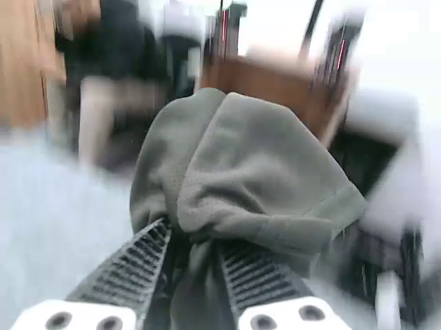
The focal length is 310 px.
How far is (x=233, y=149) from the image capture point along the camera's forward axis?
0.121 meters

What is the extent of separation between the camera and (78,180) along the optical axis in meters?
0.575

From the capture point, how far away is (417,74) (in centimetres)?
88.1

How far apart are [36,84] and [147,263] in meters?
2.022

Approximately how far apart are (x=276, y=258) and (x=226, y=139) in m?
0.048

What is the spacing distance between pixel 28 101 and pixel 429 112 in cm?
192.8

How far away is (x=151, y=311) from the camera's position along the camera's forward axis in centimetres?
8.2

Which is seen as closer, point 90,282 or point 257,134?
point 90,282

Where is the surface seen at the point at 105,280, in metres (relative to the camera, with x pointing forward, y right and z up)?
(0.085, -0.030, -0.032)

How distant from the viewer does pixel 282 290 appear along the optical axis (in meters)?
0.085

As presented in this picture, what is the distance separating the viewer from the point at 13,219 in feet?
1.609

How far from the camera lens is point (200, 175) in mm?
116

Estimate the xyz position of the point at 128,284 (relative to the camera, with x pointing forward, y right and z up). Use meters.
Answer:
(0.085, -0.024, -0.034)

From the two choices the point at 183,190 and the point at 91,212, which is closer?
the point at 183,190

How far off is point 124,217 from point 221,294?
45.9cm

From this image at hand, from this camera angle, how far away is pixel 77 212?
0.517 m

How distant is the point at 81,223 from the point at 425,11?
0.983 m

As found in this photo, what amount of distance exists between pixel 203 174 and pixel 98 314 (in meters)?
0.058

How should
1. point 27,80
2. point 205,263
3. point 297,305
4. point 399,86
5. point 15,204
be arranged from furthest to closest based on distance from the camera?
point 27,80
point 399,86
point 15,204
point 205,263
point 297,305

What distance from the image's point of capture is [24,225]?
0.485 m

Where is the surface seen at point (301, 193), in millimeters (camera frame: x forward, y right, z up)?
(123, 33, -13)

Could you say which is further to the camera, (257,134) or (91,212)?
(91,212)

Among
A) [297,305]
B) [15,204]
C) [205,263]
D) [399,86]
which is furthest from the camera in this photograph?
[399,86]
